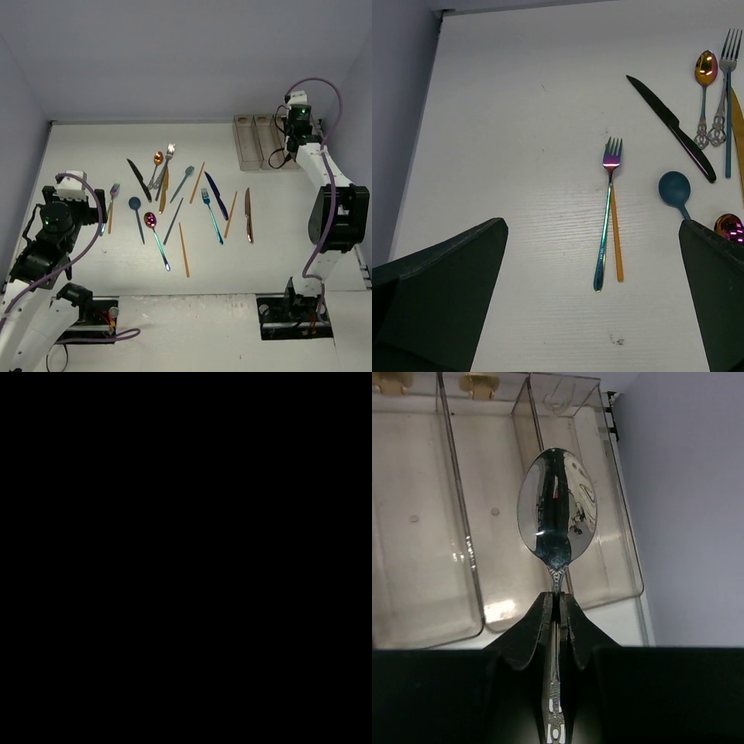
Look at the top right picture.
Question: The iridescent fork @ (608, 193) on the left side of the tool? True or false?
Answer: False

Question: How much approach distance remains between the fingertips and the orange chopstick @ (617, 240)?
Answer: 0.110 meters

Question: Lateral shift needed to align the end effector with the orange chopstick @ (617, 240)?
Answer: 0.022 meters right

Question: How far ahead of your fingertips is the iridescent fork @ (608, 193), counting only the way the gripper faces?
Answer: 0.170 meters

